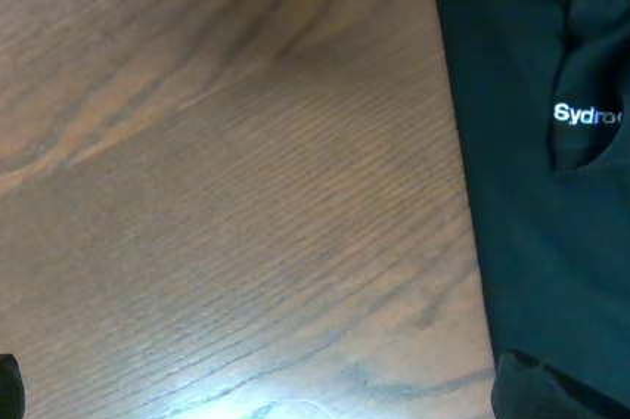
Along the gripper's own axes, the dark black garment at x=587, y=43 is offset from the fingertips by 18.0cm to the right, 5.0cm up and 20.3cm forward.
